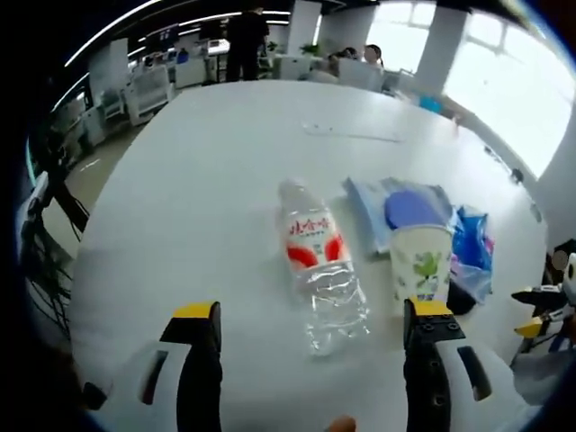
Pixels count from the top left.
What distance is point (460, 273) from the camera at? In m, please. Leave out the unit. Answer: 0.156
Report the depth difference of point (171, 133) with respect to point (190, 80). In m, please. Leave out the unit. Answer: -2.467
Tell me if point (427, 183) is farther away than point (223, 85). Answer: No.
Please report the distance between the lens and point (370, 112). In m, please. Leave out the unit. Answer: 0.544
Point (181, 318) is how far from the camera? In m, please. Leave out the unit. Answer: 0.075
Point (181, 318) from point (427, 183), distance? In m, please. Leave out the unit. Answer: 0.423
